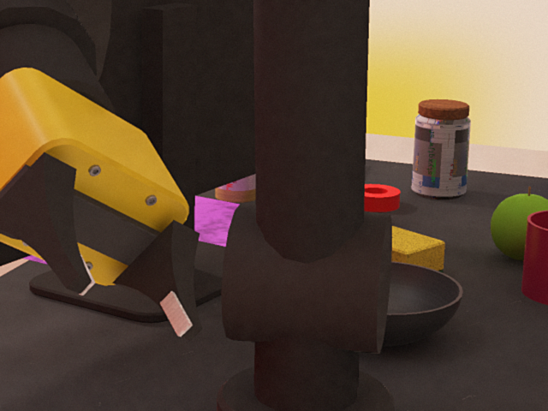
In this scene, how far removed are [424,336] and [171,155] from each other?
0.309 m

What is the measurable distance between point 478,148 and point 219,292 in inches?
184.54

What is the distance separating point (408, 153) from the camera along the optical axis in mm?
5706

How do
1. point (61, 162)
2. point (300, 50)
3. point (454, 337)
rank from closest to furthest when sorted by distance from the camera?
1. point (61, 162)
2. point (300, 50)
3. point (454, 337)

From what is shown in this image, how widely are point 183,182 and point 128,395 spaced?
0.982 ft

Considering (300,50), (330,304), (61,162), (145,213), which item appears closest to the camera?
(61,162)

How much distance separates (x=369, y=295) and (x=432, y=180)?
2.511 ft

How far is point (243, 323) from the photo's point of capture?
913 mm

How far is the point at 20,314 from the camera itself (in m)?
1.210

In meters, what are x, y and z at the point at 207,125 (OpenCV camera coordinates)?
(-0.070, -0.084, 1.348)

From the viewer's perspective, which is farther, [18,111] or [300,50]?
[300,50]

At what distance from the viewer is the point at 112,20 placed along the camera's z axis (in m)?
1.186

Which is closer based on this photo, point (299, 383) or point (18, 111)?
point (18, 111)

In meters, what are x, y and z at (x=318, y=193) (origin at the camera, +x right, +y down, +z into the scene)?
(0.030, -0.008, 0.873)

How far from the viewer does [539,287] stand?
1275 millimetres

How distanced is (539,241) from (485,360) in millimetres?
184

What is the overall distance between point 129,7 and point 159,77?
72mm

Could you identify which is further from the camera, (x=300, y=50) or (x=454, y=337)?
(x=454, y=337)

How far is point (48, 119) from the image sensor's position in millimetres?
497

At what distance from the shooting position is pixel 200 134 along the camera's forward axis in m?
1.340

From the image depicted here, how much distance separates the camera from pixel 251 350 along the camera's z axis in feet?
3.737

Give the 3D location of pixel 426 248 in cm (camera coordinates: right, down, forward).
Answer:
(15.7, 4.5, 132.2)

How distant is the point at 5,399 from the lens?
1027 millimetres
